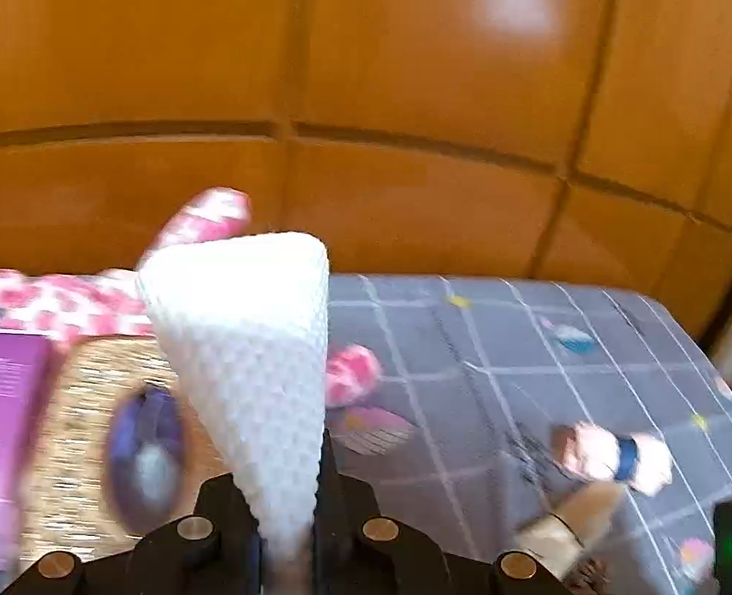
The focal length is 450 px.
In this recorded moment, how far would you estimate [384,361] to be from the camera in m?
0.424

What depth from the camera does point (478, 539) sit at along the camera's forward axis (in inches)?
11.34

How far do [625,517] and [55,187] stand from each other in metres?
0.654

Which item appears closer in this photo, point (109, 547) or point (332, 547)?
point (332, 547)

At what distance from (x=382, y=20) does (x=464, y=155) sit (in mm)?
189

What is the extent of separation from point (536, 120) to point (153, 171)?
1.497 feet

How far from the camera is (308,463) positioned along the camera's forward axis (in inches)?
3.15

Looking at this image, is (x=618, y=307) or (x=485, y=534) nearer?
(x=485, y=534)

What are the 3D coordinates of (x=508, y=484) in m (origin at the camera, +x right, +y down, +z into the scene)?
(0.123, 0.150, 0.336)

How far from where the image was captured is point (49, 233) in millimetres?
408

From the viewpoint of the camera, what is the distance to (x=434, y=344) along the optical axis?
1.510 feet

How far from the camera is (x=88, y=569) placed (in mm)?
56

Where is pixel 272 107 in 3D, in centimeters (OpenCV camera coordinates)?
(-8.8, -19.3, 41.8)

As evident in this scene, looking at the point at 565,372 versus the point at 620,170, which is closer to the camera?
the point at 565,372

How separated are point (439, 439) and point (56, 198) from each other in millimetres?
455

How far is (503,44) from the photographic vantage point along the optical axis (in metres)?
0.439

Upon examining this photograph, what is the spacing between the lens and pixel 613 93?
1.678ft
